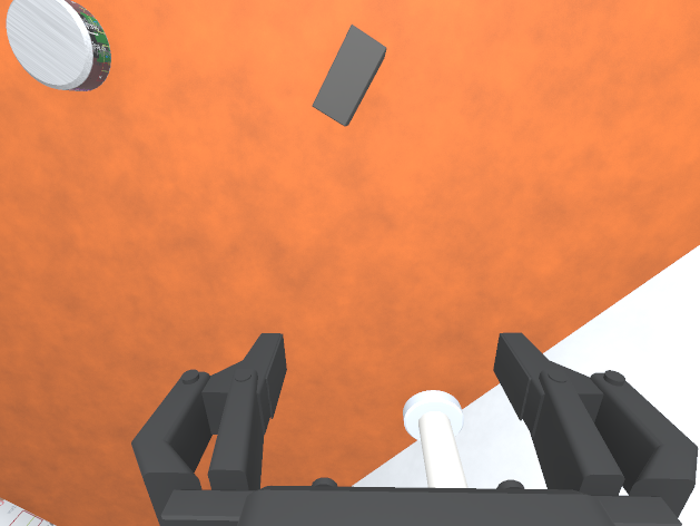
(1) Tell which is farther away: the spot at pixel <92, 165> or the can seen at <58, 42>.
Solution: spot at pixel <92, 165>
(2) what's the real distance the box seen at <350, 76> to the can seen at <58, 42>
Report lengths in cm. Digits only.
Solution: 29
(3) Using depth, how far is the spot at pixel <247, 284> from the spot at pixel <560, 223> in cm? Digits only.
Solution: 40
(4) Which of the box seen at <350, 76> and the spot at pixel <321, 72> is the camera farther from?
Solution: spot at pixel <321, 72>
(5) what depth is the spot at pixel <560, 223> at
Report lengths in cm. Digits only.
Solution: 42
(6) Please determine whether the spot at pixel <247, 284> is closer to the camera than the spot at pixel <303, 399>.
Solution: Yes.
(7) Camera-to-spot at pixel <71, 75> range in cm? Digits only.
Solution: 35
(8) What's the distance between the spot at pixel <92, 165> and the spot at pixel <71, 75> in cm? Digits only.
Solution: 10
